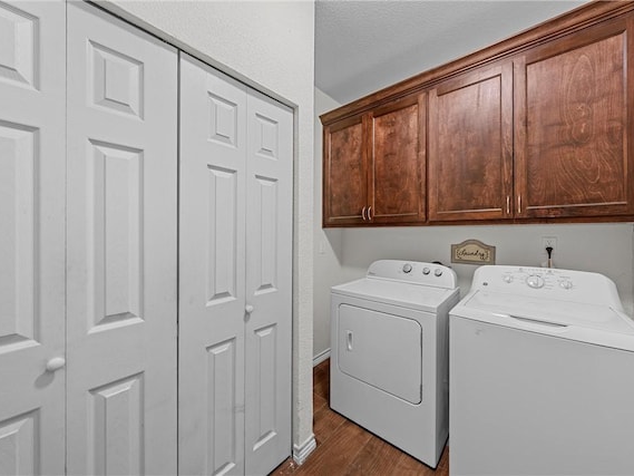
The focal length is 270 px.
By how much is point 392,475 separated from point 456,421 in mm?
468

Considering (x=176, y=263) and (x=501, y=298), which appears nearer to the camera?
(x=176, y=263)

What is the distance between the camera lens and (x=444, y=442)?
5.01ft

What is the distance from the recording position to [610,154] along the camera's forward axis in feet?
3.92

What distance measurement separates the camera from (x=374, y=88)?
2448 millimetres

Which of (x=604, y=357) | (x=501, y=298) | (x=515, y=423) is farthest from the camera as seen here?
(x=501, y=298)

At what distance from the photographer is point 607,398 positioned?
0.94m

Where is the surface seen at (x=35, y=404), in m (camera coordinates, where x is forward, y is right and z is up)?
(0.74, -0.75, -0.45)

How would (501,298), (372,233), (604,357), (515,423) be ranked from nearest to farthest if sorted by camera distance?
(604,357) → (515,423) → (501,298) → (372,233)

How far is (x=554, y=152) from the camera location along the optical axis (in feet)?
4.38

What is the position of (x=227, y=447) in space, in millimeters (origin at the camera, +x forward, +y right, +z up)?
(1194, -388, -921)

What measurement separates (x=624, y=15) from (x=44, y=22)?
7.06ft

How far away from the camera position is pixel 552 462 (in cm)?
103

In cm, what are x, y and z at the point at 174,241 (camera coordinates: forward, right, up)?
(101, -53, -1)

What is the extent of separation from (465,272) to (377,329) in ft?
2.89

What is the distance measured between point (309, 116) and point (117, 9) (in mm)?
881

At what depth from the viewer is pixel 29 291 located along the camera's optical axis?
74 centimetres

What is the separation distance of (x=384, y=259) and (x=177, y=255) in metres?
1.84

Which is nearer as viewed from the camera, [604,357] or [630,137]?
[604,357]

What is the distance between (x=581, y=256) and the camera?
5.11ft

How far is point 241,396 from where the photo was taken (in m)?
1.24

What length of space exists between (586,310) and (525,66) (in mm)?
1280
